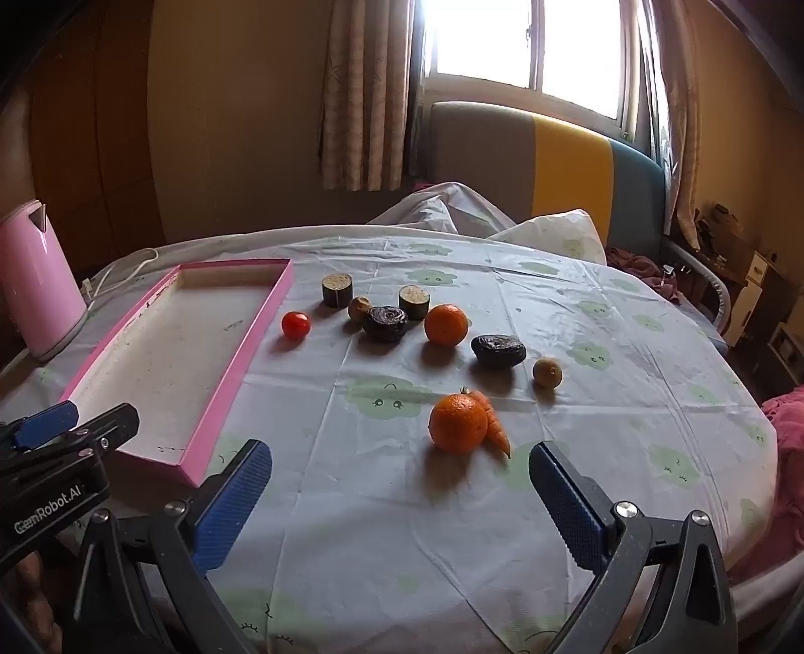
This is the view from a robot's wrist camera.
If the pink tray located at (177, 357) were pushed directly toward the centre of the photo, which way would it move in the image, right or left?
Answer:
right
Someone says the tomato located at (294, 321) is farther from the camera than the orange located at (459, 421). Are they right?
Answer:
yes
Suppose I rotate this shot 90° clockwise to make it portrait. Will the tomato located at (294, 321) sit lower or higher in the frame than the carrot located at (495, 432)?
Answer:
higher
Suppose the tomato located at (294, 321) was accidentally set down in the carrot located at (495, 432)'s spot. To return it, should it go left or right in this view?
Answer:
left
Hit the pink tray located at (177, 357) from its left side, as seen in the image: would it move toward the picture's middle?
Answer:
yes
